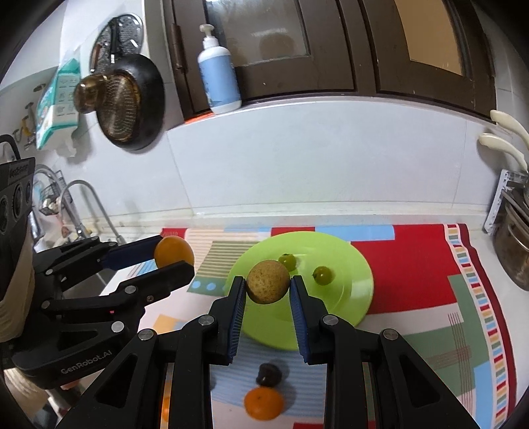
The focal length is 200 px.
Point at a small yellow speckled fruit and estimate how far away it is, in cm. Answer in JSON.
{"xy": [268, 279], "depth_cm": 11.0}
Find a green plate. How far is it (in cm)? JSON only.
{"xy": [347, 295], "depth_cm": 25.1}
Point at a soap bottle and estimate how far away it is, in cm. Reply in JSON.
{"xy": [215, 66], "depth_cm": 25.3}
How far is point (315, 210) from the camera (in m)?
0.373
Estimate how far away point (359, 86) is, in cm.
27.5
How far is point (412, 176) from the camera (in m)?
0.291
